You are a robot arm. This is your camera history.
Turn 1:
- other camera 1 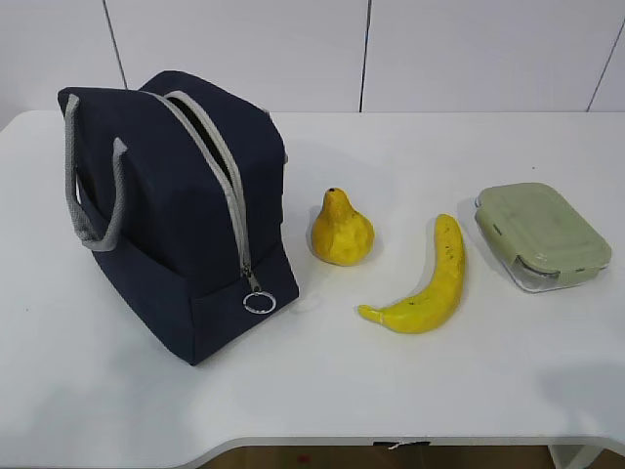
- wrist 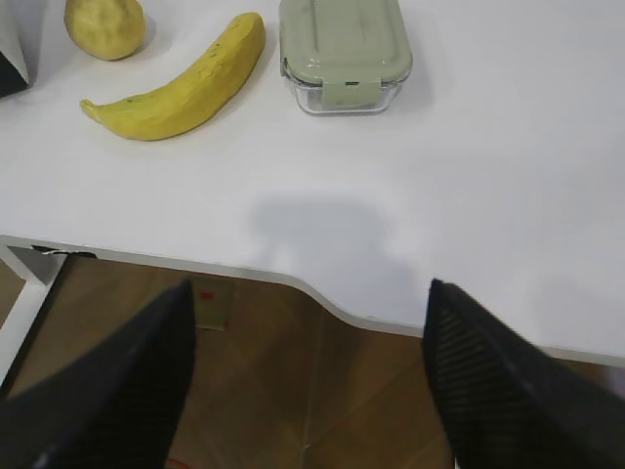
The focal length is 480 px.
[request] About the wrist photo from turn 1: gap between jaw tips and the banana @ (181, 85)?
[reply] The banana @ (181, 85) is 32.1 cm away.
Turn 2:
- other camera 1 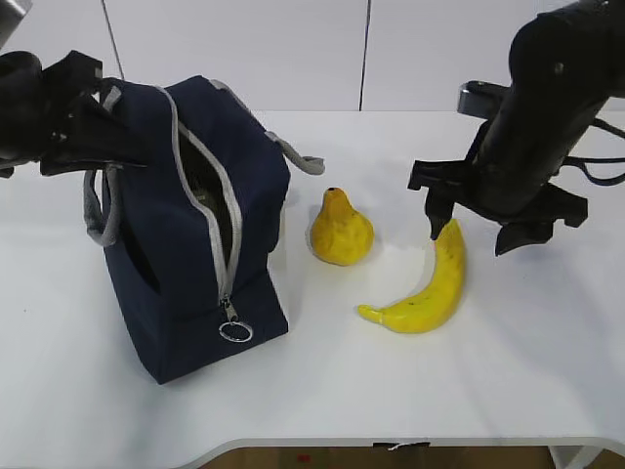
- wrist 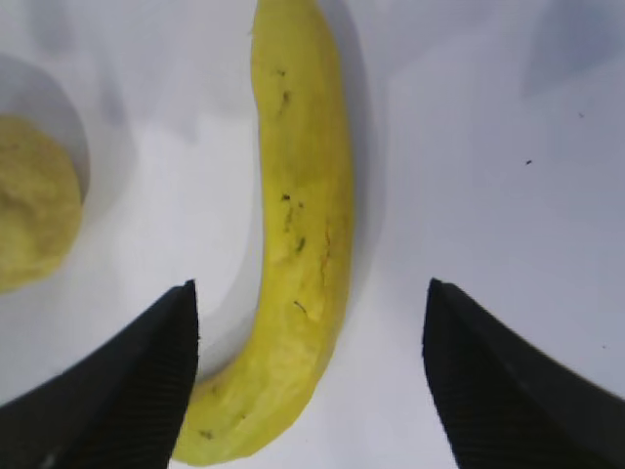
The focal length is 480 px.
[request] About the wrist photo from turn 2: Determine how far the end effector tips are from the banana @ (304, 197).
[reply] I'd put it at 5.6 cm.
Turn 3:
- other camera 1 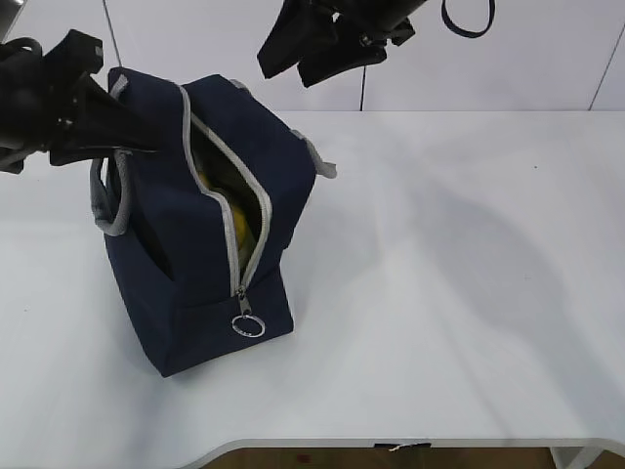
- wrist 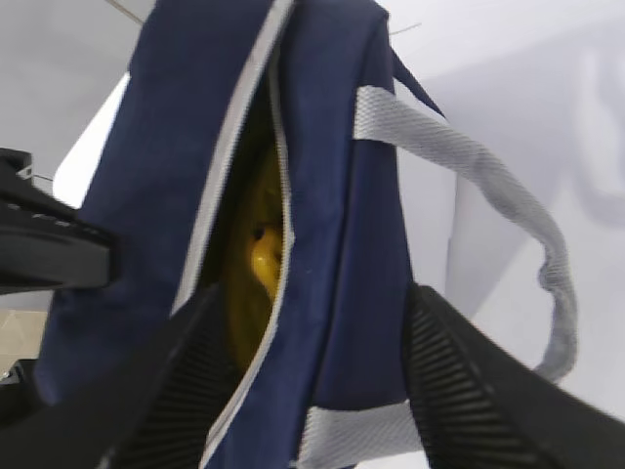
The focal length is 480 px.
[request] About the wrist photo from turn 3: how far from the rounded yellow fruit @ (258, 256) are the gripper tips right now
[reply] Close to 13.0 cm.
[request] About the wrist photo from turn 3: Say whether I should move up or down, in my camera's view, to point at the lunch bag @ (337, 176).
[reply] Up, in the camera frame.
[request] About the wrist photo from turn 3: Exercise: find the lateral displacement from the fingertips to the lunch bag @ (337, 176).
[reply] 1.1 cm right to line up with the lunch bag @ (337, 176).
